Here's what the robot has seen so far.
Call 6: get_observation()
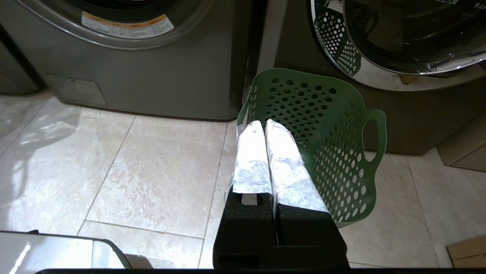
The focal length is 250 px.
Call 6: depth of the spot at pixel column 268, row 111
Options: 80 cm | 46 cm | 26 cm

80 cm

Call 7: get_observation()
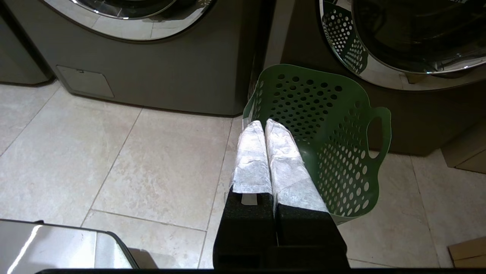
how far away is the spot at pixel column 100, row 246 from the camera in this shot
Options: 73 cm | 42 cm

42 cm

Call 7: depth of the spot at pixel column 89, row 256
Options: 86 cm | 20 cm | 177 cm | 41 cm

41 cm

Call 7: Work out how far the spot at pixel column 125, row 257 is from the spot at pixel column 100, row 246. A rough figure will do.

5 cm

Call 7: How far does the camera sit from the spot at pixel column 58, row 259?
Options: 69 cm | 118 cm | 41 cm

41 cm

